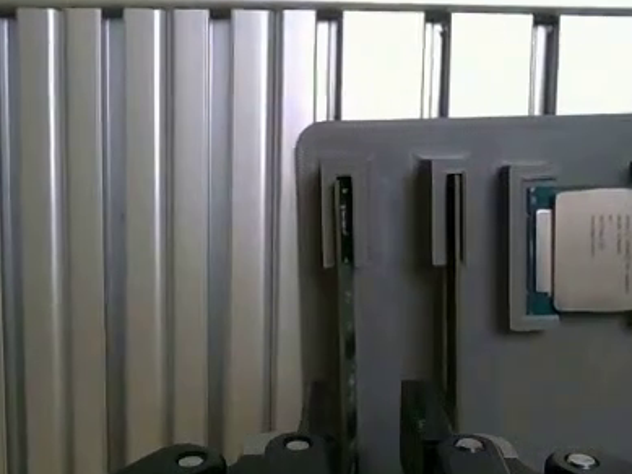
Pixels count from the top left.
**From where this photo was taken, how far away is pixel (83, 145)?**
24 centimeters

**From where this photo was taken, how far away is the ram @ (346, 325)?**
23 centimeters

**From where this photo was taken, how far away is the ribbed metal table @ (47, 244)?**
24 centimeters

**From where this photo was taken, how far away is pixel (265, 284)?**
24 centimeters

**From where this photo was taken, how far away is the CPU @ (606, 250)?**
22 centimeters

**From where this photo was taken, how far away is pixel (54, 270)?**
24 centimeters

